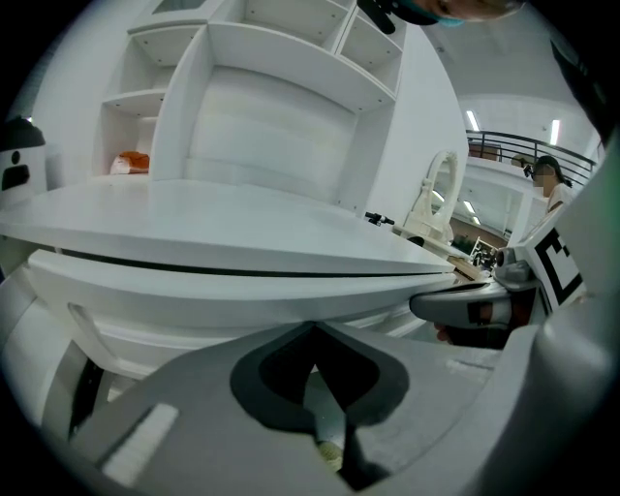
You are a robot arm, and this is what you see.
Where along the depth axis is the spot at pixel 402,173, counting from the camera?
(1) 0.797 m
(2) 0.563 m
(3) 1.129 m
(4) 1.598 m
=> 1
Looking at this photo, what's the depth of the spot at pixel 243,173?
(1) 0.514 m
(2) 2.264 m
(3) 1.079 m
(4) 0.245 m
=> 1
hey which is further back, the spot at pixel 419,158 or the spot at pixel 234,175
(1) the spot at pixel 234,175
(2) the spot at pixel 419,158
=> 2
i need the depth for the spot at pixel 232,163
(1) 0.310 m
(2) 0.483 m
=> 2
